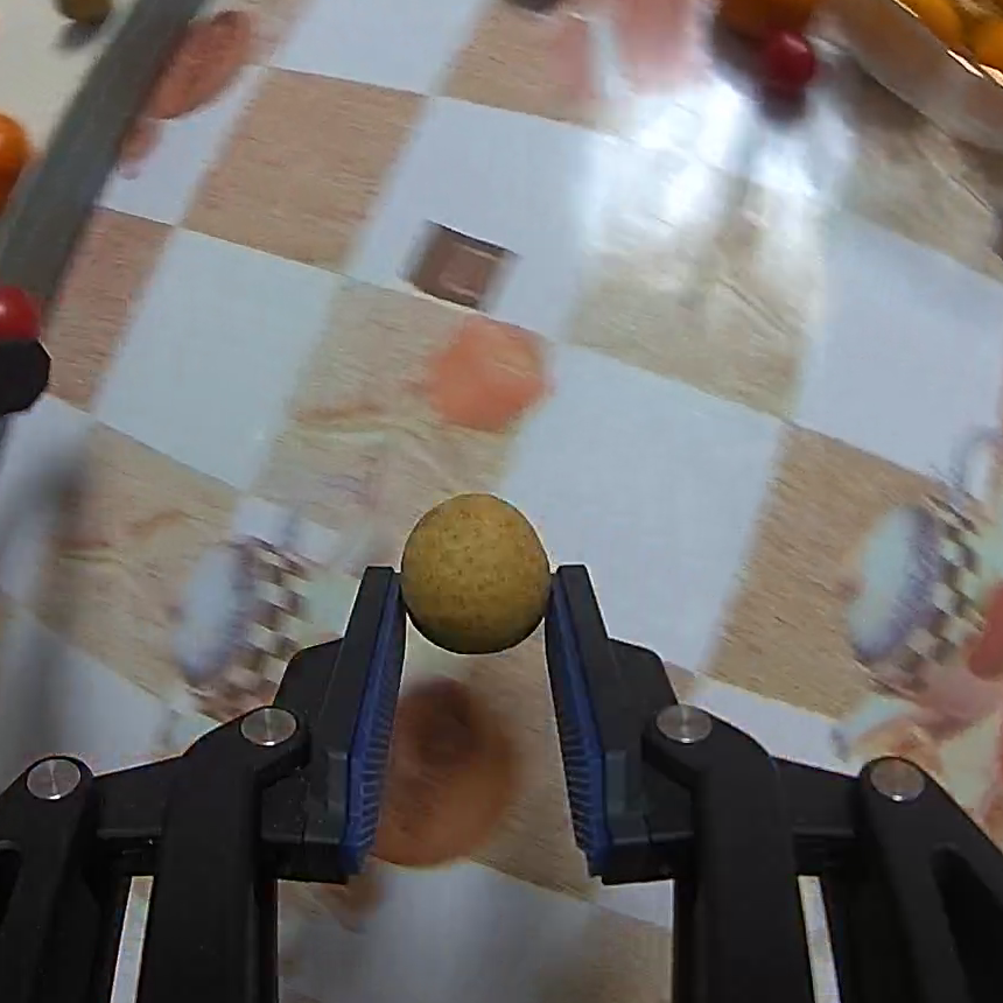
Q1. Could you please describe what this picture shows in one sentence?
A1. A black two-fingered gripper with blue inner pads holds a round, speckled, yellowish-brown object above a checked surface printed with food-like designs, with some orange and red round objects near the edges.

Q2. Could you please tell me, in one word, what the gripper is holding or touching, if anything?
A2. Fruit

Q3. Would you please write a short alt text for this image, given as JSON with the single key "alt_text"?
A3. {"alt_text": "Black robotic gripper holding a round yellowish-brown object over a checked, patterned surface"}

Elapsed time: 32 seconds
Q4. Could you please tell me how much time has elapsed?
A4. 32 seconds

